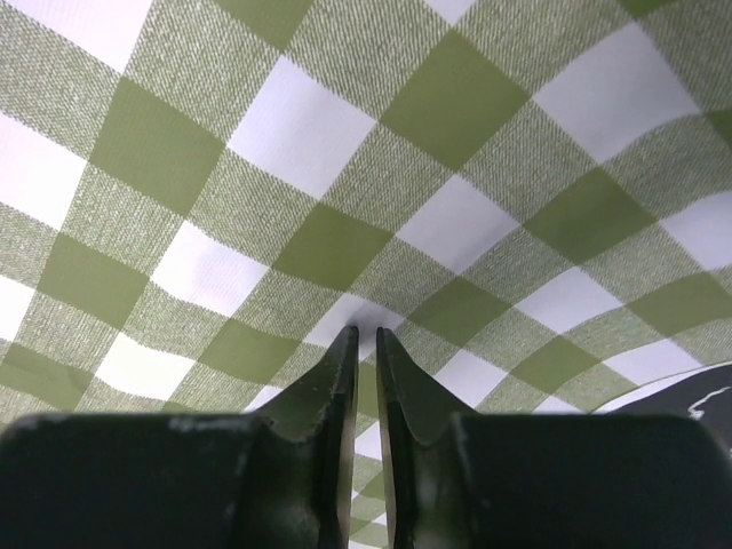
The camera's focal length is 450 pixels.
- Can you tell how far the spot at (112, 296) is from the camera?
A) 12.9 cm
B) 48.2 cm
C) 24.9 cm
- A)
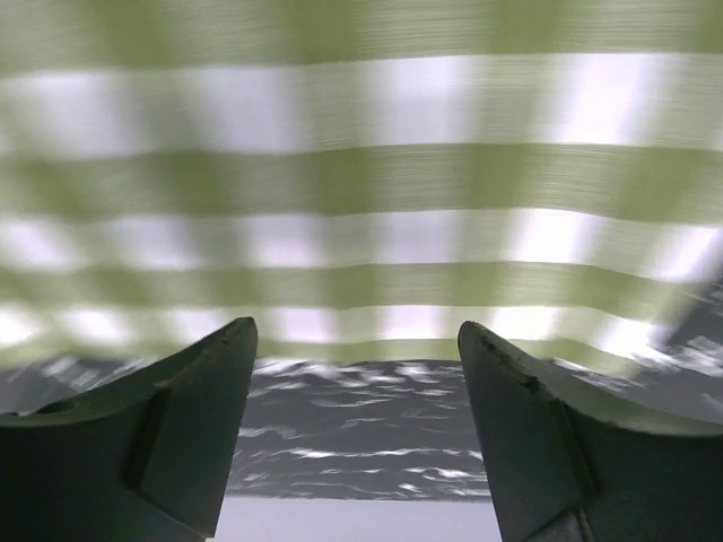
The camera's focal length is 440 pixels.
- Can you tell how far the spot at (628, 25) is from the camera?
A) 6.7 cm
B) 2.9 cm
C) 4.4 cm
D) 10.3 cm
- D)
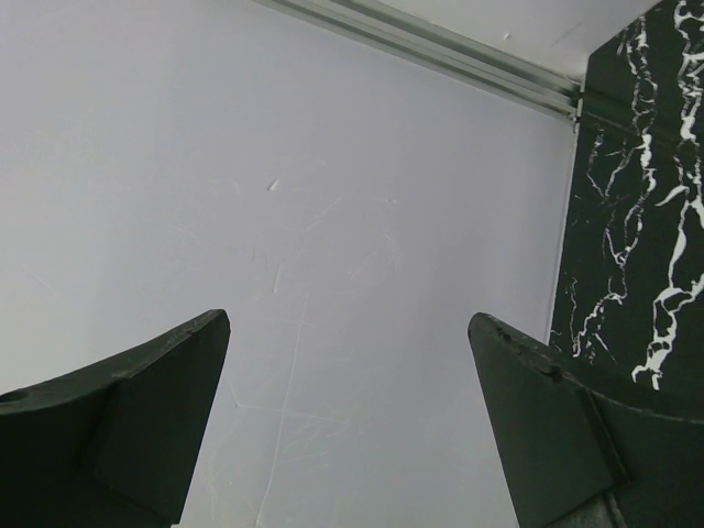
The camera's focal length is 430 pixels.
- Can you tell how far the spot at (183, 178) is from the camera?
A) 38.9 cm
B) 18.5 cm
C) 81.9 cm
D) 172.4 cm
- A)
